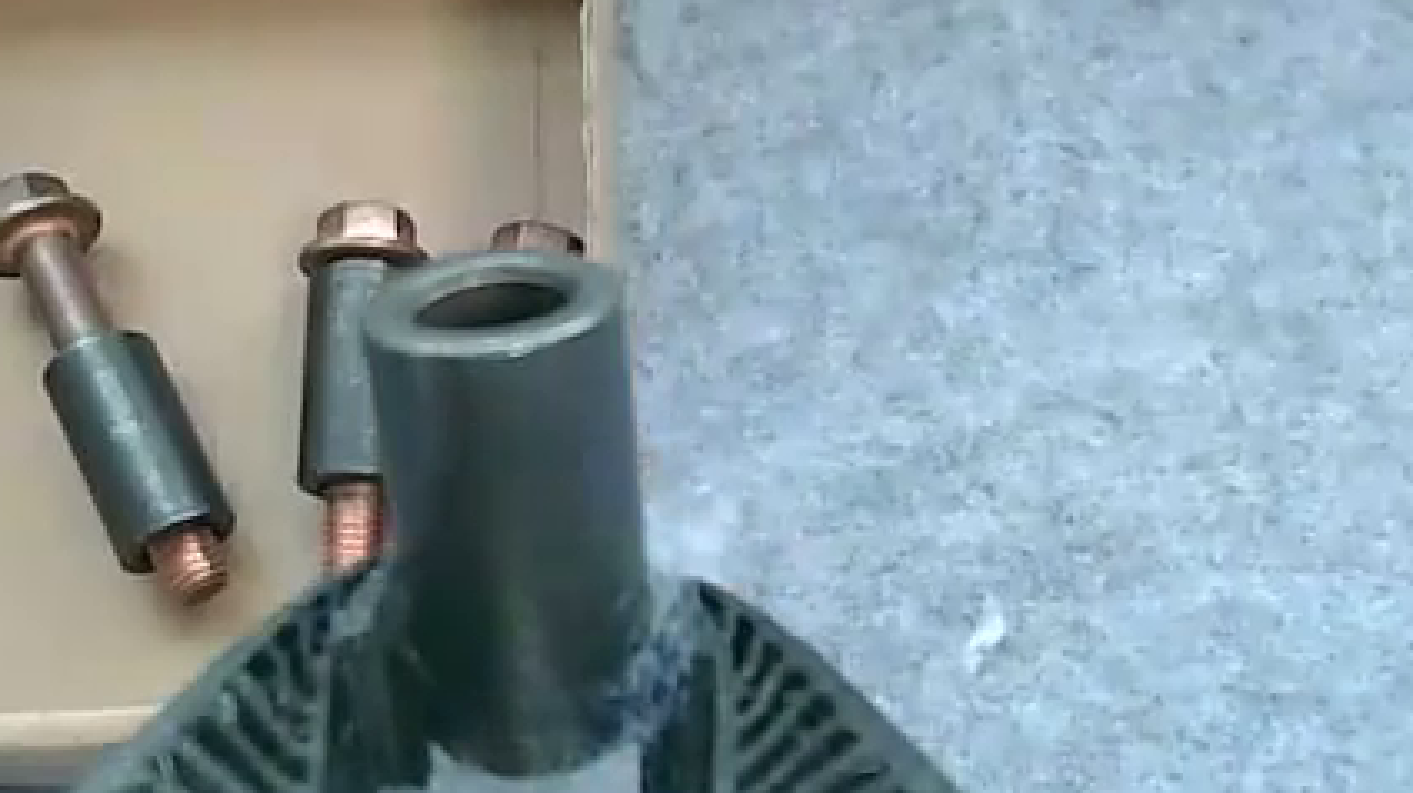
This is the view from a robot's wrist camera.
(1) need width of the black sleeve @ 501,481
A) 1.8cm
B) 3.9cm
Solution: A
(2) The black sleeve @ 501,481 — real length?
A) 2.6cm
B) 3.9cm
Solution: B
